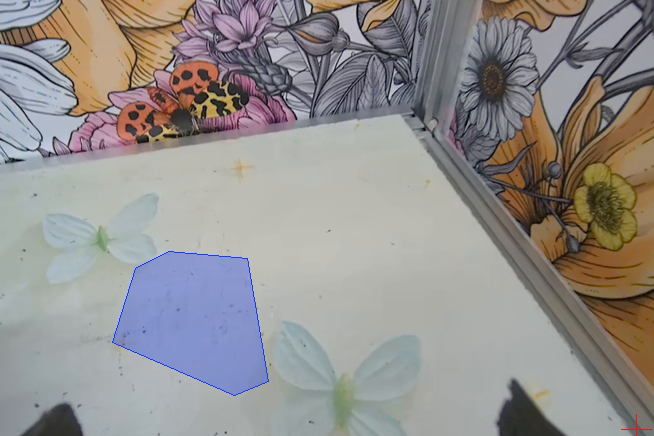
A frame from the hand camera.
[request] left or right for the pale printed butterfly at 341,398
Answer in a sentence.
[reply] In this image, the pale printed butterfly at 341,398 sits on the gripper's right.
